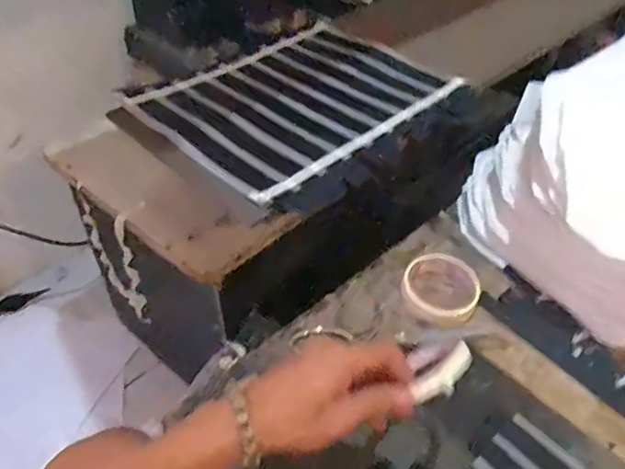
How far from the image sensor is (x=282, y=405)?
395mm

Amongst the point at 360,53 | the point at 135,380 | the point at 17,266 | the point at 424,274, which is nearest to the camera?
the point at 424,274

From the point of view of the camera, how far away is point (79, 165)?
0.802 m

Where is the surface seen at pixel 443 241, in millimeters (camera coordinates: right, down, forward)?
(172, 9, 730)

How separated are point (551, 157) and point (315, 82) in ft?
1.218

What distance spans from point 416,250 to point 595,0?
0.617 m

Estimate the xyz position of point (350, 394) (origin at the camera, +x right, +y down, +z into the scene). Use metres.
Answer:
(0.028, 0.118, 0.410)

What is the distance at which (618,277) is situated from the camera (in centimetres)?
64.3

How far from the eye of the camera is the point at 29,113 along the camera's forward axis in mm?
1036

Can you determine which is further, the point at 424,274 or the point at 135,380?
the point at 135,380

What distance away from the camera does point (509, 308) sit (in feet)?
2.152

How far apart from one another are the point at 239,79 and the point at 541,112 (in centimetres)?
38.2

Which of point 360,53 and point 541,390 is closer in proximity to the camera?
point 541,390

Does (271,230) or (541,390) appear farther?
(271,230)

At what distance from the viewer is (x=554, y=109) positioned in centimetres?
61.7

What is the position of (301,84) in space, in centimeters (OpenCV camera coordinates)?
(-1.5, -22.0, 81.5)

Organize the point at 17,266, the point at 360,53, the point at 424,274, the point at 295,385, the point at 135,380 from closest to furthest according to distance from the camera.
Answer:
1. the point at 295,385
2. the point at 424,274
3. the point at 360,53
4. the point at 135,380
5. the point at 17,266

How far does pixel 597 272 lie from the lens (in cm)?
65.4

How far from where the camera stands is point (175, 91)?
674 millimetres

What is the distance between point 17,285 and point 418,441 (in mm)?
960

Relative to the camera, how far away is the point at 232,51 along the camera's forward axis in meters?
0.727

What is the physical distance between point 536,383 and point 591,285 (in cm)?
15.4

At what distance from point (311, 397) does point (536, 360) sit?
0.320 m
